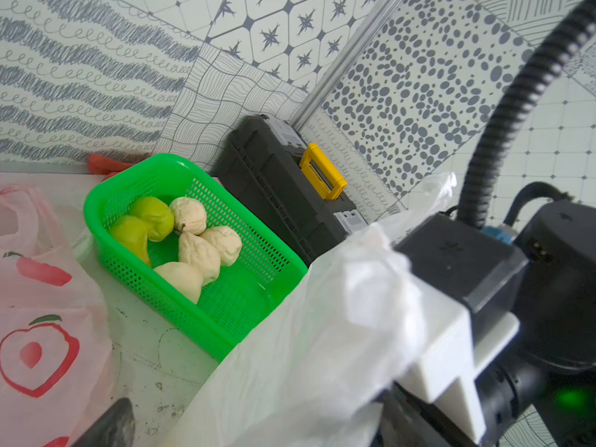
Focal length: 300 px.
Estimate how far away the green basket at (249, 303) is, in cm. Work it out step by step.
Real size ≈ 24.8 cm
Edge pixels: (139, 298), (232, 195)
Size in the image = sqrt((232 - 139)^2 + (298 - 195)^2) = 139 px
Distance = focal length * real size / size in the image = 300 * 24.8 / 139 = 53.5 cm
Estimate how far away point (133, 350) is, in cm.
40.7
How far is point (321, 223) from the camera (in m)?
0.610
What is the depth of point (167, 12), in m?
0.437
